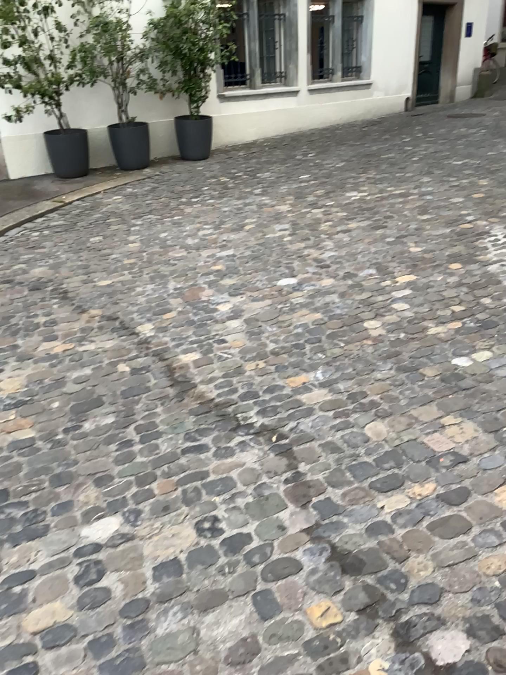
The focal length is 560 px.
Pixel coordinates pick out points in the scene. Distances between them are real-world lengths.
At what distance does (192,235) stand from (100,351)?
2009mm

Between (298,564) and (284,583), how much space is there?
0.08m

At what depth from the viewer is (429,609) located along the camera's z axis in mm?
1541

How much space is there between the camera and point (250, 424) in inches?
92.8

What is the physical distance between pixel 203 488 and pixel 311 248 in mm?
2627

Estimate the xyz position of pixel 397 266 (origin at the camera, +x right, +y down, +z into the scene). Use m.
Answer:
(0.99, -0.43, 3.81)

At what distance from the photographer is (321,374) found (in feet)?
8.74

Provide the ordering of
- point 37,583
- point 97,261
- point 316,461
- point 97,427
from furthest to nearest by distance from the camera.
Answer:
point 97,261
point 97,427
point 316,461
point 37,583

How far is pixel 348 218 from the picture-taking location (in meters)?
4.98

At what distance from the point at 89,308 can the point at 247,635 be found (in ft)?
8.26

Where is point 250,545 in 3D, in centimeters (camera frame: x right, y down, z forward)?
(0, 68, 178)

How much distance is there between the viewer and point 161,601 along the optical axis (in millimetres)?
1628

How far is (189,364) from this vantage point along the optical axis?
9.38 ft

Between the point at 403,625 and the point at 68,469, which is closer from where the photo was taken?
the point at 403,625

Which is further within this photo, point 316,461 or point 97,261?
point 97,261

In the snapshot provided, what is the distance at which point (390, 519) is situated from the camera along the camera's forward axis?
6.01 ft

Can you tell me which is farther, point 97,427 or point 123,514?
point 97,427

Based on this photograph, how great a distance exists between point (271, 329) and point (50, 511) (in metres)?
1.53

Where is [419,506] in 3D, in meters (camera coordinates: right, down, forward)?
(0.56, 0.59, 1.87)

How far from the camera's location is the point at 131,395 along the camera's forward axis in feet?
8.68

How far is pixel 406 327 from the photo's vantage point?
3.01m

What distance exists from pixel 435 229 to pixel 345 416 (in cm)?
269

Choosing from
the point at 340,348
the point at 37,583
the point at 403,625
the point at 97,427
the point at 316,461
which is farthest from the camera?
the point at 340,348
